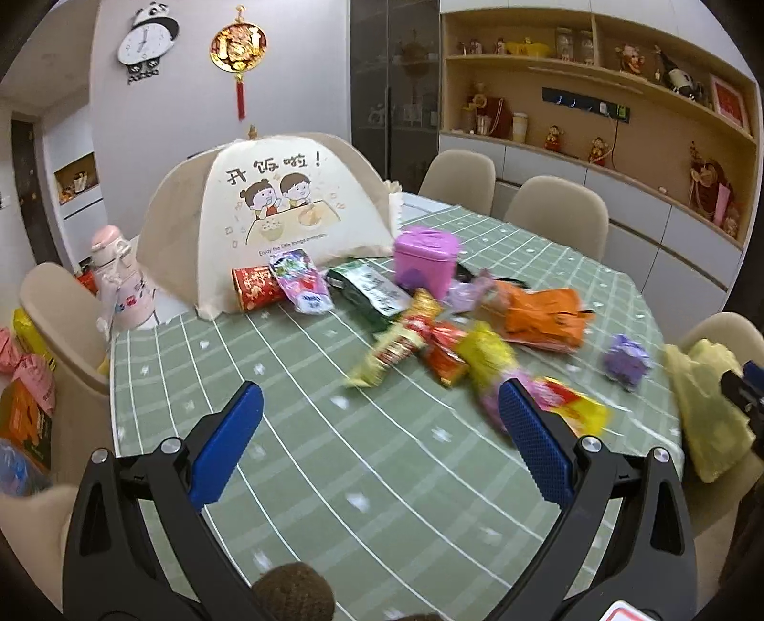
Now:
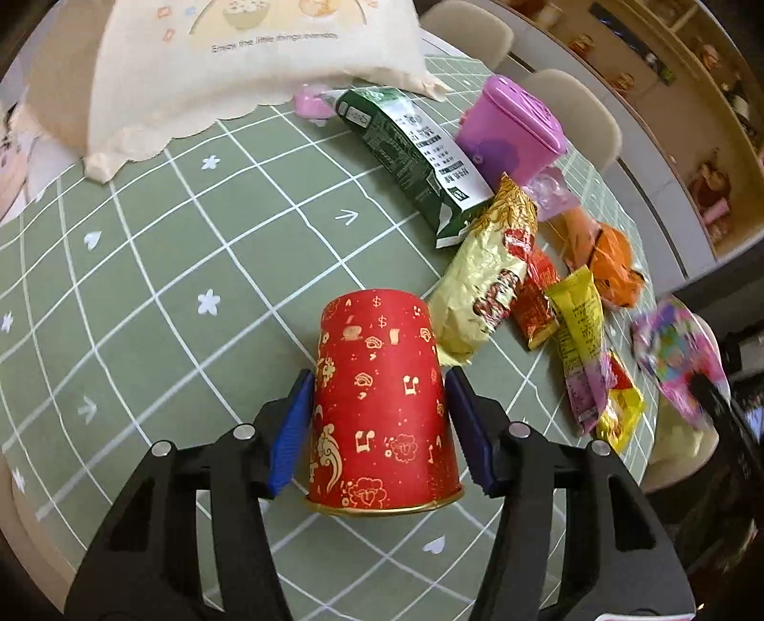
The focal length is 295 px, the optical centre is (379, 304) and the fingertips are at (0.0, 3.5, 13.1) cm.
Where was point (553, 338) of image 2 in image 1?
[468, 376]
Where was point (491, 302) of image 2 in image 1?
[387, 353]
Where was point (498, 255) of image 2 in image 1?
[399, 331]
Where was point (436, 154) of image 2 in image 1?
[379, 292]
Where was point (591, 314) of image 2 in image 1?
[488, 349]
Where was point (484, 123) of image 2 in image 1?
[400, 264]
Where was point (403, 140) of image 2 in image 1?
[358, 290]
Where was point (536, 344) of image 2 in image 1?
[454, 383]
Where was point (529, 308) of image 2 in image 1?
[436, 359]
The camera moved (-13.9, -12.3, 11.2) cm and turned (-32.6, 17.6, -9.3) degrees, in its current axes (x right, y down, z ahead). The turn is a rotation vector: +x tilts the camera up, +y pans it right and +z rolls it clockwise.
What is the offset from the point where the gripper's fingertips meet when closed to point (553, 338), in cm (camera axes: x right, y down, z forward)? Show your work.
Same point in image 1: (468, 376)
Lens distortion: too large to triangulate
Depth ≈ 21.5 cm
Right of the camera ≈ 14.6 cm
Down from the camera ≈ 2.8 cm
From the fingertips = (right, down, depth) − fingertips = (14.6, 2.8, 21.5) − (0.0, 3.5, 13.1) = (14.6, -0.7, 8.4) cm
Would the fingertips close on that exact spot? no
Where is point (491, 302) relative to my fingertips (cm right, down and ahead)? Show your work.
Same point in image 1: (387, 353)
Lens distortion: small
Corrected for the turn = (387, 353) rotated by (32.6, -17.6, 9.3) degrees = (295, 168)
Disparity in x = 295 − 491 = -196 px
Pixels from centre = 295 − 379 = -84 px
Depth = (focal length × move right − pixels from centre × move ahead) / disparity = (295 × (-13.9) − (-84) × 11.2) / (-196) = (-4100.5 − (-940.8)) / (-196) = -3159.7 / (-196) = 16.1 cm
Right of the camera ≈ 6.4 cm
Down from the camera ≈ -0.2 cm
From the fingertips = (right, down, depth) − fingertips = (6.4, -0.2, 16.1) − (0.0, 3.5, 13.1) = (6.4, -3.7, 3.0) cm
Would the fingertips close on that exact spot? no
